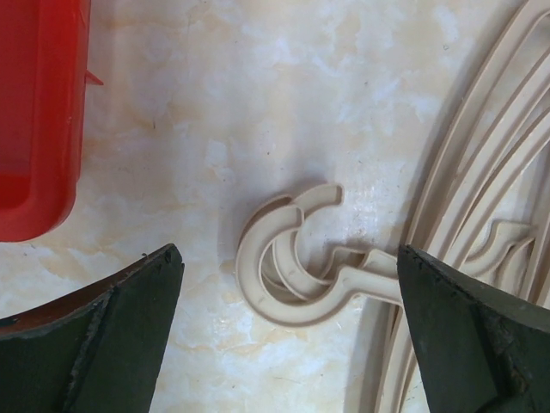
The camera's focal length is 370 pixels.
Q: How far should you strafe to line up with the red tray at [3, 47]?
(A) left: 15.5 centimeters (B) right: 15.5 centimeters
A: A
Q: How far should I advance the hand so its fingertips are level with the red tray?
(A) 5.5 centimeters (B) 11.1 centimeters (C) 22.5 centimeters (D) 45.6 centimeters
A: B
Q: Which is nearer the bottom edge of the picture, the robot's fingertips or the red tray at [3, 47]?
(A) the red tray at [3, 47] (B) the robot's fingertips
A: B
